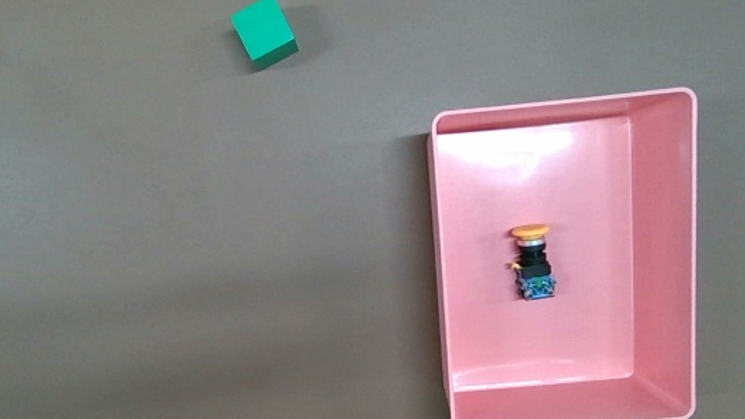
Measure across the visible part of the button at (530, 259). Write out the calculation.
Real span ≈ 7.8 cm
Edge pixels: (526, 227), (536, 298)
Apparent span = √((536 - 526)² + (298 - 227)²) = 72 px
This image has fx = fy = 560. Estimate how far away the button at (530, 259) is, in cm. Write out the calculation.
Depth = focal length · real span / apparent span = 560 · 7.8 / 72 = 60.7 cm
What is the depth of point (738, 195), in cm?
60.5
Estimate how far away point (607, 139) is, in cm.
60.2
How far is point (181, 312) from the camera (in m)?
0.651
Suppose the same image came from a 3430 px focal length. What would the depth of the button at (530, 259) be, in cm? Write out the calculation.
Depth = focal length · real span / apparent span = 3430 · 7.8 / 72 = 371.6 cm
